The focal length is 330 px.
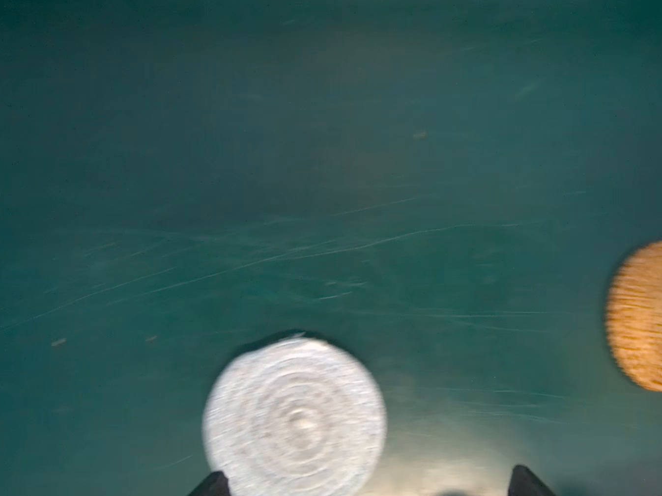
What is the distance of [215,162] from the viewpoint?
8.51 inches

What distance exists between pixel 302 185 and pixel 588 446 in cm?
26.3

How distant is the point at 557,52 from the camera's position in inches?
9.18

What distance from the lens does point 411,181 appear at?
8.64 inches

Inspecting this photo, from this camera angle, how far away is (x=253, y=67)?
0.223m

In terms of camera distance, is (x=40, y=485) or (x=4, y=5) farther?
(x=4, y=5)

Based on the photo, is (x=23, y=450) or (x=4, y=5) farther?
(x=4, y=5)

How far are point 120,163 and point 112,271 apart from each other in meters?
0.059

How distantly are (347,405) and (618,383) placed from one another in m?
0.199

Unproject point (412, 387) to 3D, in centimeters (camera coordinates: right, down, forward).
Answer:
(5.4, 8.7, 20.5)

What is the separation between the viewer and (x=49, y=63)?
219 mm

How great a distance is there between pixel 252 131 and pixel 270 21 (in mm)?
65

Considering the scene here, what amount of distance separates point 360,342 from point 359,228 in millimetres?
69

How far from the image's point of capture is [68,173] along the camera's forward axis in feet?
0.698

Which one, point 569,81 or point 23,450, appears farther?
point 569,81

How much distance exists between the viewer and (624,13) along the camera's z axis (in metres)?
0.238

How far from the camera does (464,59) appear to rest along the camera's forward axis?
0.230m

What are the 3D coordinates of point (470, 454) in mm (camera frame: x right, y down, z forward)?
(95, 131, 202)

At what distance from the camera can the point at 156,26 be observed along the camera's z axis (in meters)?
0.223

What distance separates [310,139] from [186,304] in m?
0.121

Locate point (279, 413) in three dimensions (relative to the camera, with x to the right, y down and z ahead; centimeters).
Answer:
(-3.1, 9.5, 19.8)
